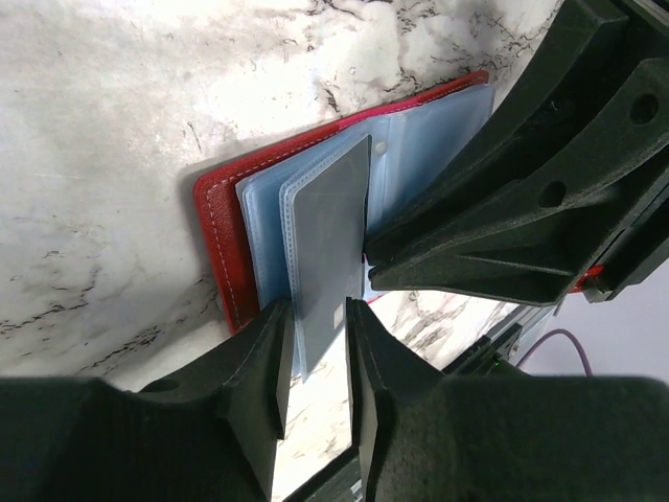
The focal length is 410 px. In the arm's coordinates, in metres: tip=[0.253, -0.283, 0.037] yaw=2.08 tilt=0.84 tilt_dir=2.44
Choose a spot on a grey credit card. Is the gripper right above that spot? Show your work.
Grey credit card: pixel (329, 241)
Going straight down, the gripper lands at: (304, 298)
Error right in the image ≈ 0.016 m
Error up in the image ≈ 0.016 m
Image right, in the arm's axes = (cos(yaw), sin(yaw)) = (cos(2.08), sin(2.08)) = (-0.487, 0.873)
Image up, in the arm's axes = (-sin(yaw), cos(yaw)) = (-0.873, -0.487)
Move = error right × image right + error up × image up = 0.016 × (-0.487, 0.873) + 0.016 × (-0.873, -0.487) = (-0.022, 0.006) m
Target = tip + move = (0.253, -0.283) + (-0.022, 0.006) = (0.231, -0.277) m
Distance to move = √((-0.022)² + 0.006²) = 0.023 m
Lined up (within 0.02 m)? 0.023 ≥ 0.02, so no
